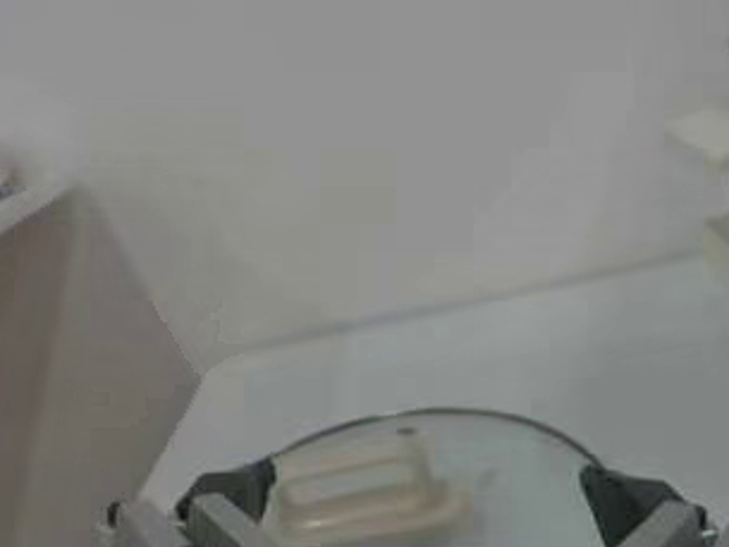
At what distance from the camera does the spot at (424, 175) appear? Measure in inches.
27 inches
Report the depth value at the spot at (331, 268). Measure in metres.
0.73 metres
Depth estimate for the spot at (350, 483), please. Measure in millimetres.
416 millimetres
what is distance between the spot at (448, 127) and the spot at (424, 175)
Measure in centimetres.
5 centimetres
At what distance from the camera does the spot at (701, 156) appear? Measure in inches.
13 inches
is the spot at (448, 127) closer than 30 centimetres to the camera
no
